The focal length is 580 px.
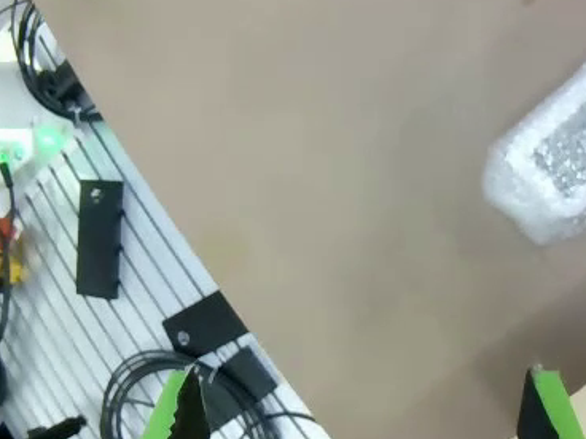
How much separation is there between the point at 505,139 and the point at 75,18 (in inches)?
18.28

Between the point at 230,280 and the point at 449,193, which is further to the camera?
the point at 230,280

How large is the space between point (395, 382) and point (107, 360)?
426mm

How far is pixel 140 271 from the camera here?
2.321ft

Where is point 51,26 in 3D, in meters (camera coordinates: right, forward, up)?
(-0.277, 0.595, 0.218)

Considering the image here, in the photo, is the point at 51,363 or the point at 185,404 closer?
the point at 185,404

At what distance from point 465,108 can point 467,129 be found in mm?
17

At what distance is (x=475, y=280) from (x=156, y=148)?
1.025 ft

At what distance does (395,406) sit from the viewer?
0.451 meters

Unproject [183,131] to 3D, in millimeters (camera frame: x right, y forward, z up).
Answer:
(-102, 527, 82)

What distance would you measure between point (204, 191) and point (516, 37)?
0.301 meters

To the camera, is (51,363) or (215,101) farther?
(51,363)

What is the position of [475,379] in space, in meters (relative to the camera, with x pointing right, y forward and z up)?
(0.144, 0.431, -0.128)

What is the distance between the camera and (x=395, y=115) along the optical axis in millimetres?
462

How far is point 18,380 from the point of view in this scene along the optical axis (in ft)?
2.546

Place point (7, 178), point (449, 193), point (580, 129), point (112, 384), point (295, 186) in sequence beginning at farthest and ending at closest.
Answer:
point (7, 178), point (112, 384), point (295, 186), point (449, 193), point (580, 129)

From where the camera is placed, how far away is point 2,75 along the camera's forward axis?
0.681 metres

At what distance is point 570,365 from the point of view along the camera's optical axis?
1.331ft

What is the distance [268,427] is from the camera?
639 millimetres

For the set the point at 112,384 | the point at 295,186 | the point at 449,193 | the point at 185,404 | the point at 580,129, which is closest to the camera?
the point at 185,404

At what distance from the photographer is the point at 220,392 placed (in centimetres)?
64.5

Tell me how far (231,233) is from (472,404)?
25.1 centimetres

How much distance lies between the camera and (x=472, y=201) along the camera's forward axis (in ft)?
1.439
